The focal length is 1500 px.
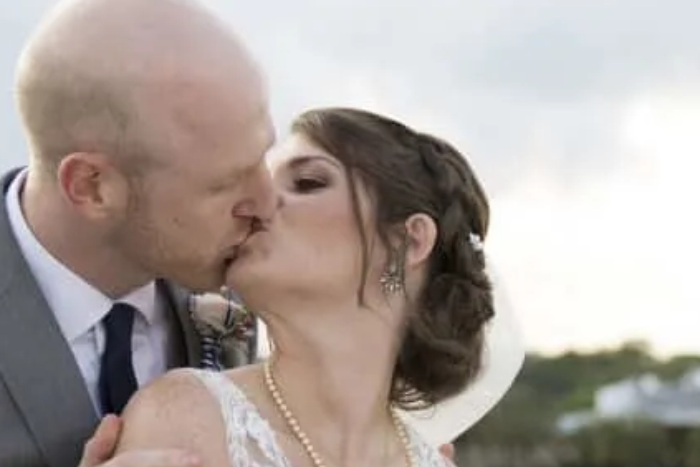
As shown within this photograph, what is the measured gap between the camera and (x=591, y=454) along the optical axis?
35.1m

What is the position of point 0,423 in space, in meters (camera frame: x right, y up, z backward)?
(-0.32, -0.17, -1.36)

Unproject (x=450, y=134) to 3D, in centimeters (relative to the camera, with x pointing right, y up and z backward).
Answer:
(12, 11, -174)

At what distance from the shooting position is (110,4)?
136 centimetres

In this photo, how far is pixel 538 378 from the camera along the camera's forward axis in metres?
27.7

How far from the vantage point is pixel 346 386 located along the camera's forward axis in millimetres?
1615

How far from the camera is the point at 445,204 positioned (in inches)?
64.1

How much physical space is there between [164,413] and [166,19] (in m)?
0.37

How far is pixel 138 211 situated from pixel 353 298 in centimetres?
31

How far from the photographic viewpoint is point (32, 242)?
1.45m

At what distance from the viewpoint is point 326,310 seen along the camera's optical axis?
158 centimetres

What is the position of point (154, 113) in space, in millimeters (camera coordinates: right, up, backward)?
(-173, 106, -1335)

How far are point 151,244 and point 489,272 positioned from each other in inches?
21.1

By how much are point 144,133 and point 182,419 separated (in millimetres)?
282

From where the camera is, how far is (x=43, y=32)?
4.48 feet

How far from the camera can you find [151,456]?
1.29m
